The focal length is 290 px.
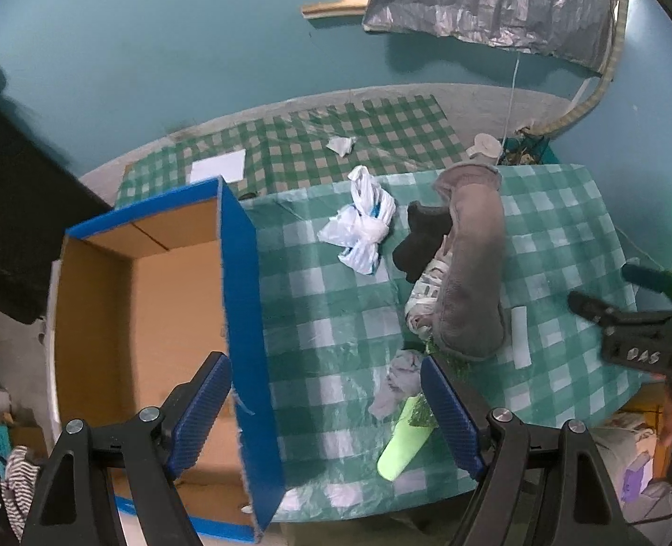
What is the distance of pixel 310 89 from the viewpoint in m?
0.76

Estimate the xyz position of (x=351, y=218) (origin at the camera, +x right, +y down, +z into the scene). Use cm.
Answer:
(1.6, -5.5, 29.2)

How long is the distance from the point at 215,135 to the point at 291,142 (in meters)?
0.27

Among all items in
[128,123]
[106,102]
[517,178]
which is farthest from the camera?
[128,123]

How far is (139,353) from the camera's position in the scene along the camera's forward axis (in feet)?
0.95

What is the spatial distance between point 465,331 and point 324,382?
146 millimetres

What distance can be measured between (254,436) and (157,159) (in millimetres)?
977

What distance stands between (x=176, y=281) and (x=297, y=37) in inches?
27.18

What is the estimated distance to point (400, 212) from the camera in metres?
0.33

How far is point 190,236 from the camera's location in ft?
1.02

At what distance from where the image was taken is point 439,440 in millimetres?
251

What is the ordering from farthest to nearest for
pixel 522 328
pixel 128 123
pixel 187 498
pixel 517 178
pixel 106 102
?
pixel 128 123, pixel 106 102, pixel 517 178, pixel 522 328, pixel 187 498

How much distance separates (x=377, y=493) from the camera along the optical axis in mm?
235

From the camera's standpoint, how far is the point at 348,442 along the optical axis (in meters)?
0.26

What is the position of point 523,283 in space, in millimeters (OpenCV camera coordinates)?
(229, 12, 297)

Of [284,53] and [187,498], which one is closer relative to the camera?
[187,498]

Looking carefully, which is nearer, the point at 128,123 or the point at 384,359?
the point at 384,359

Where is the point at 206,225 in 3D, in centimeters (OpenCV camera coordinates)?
(-14.4, -5.3, 29.5)

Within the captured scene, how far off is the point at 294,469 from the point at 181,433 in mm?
241

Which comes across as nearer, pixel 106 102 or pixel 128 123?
pixel 106 102

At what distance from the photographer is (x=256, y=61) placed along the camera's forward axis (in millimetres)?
622

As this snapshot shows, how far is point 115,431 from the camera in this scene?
0.191 feet

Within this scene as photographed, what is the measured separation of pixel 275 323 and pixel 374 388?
124mm
